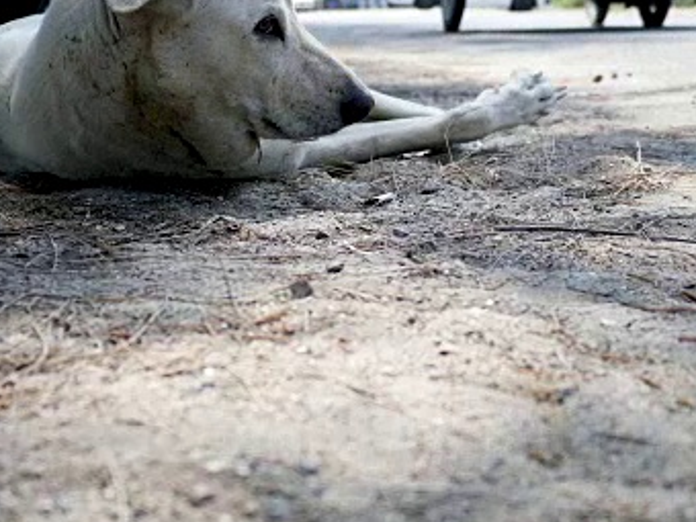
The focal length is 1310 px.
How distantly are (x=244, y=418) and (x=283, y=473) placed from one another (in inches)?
8.0

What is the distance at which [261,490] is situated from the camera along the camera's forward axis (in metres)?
1.72

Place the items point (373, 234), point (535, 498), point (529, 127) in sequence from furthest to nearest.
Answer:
point (529, 127)
point (373, 234)
point (535, 498)

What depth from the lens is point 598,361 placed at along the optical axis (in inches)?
87.6

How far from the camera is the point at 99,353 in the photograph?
2.26 meters

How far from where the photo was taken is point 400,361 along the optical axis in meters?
2.20

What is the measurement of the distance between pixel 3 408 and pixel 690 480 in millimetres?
1017

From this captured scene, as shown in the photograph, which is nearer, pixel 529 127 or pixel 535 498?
pixel 535 498

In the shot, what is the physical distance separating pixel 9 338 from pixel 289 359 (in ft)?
1.75

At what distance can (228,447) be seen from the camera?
1842 millimetres

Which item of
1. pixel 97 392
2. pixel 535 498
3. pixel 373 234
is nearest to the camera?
pixel 535 498

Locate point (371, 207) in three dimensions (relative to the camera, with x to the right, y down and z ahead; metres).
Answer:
(0.07, -0.15, 3.72)

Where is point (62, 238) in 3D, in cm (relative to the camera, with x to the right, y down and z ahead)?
(-72, -6, 328)

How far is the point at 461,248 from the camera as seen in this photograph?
3.09 metres

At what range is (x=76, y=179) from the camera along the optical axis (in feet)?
13.4

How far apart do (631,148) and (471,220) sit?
5.25 ft

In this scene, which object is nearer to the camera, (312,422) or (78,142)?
(312,422)

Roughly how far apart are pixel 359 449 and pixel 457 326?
60cm

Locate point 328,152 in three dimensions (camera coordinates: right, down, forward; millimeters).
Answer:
(-65, -364, 4383)

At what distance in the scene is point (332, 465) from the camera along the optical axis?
1.79 m

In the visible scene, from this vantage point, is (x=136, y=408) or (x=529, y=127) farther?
(x=529, y=127)

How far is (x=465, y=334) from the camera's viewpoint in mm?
2346

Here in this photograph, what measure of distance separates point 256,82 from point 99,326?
4.75 ft
